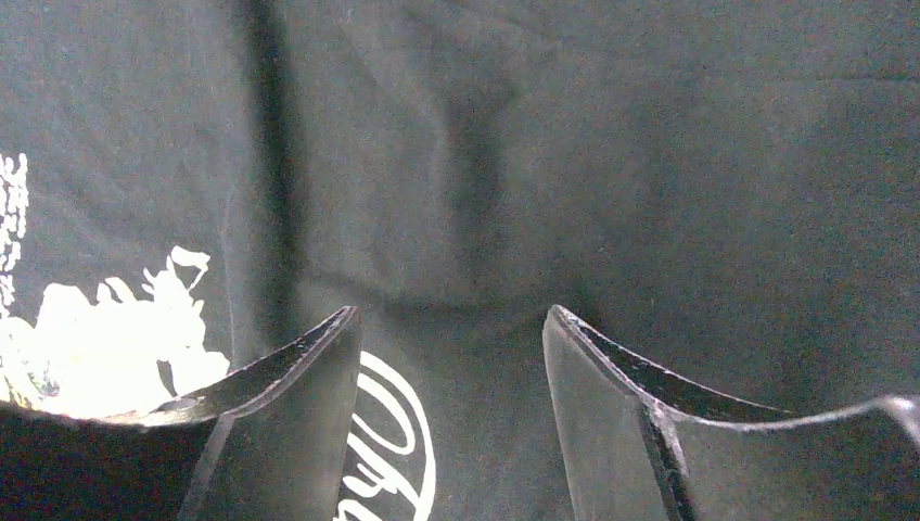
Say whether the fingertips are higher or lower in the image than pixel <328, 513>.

Higher

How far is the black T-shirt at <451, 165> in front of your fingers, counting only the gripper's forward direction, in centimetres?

Around 4.6 centimetres

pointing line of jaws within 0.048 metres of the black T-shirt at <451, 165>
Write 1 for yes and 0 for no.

1

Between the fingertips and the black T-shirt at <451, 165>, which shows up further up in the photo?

The black T-shirt at <451, 165>

